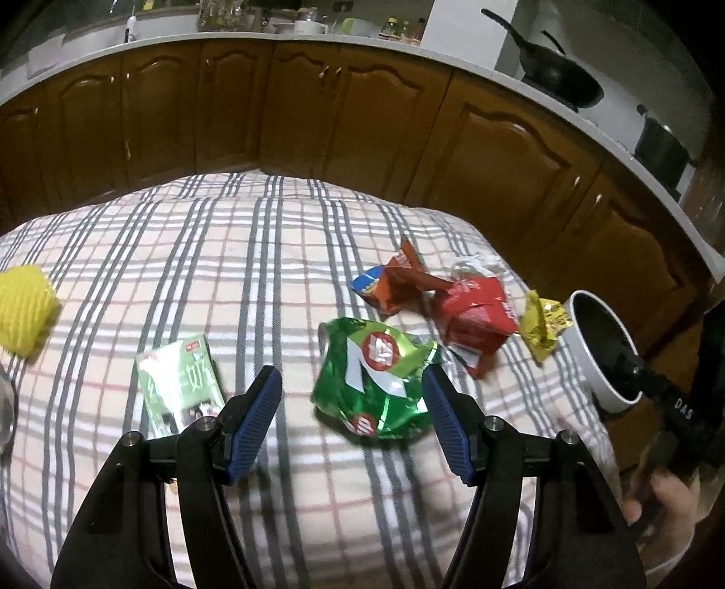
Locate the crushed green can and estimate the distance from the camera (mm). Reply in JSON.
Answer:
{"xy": [376, 378], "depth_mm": 156}

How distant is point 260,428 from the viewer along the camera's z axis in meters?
0.090

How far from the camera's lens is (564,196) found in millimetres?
496

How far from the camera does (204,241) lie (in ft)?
0.793

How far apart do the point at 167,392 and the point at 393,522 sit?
15.0cm

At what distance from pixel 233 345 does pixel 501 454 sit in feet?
0.571

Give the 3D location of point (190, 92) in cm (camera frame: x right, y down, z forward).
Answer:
(-68.0, -87.4, 80.6)

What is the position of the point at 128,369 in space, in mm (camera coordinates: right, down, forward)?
(-154, 51, 145)

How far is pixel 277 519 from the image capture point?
11.5 centimetres

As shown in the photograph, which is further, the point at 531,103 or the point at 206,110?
the point at 206,110

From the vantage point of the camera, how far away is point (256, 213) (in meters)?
0.284

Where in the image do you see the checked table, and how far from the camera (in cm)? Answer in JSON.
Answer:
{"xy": [227, 254], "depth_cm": 23.8}

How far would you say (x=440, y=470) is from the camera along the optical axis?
0.504 ft

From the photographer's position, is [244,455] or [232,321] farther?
[232,321]

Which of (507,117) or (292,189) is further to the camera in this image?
(507,117)

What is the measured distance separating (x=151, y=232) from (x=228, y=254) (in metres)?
0.101

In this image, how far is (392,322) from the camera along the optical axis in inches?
9.12

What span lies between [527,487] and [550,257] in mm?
648

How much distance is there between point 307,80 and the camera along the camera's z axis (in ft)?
2.845
